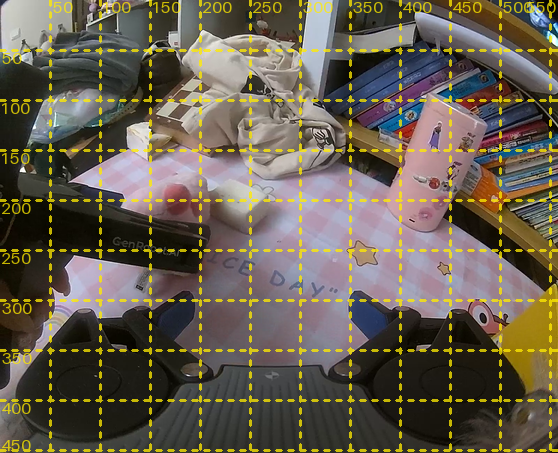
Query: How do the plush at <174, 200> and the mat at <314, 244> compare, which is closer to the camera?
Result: plush
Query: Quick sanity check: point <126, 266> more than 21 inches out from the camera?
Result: No
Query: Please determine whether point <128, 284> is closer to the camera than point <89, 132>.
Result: Yes
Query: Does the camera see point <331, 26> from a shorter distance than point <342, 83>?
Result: Yes
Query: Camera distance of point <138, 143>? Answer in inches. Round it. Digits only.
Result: 14
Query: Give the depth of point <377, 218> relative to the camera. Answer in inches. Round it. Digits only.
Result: 12
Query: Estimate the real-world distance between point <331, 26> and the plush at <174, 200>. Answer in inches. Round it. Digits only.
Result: 13
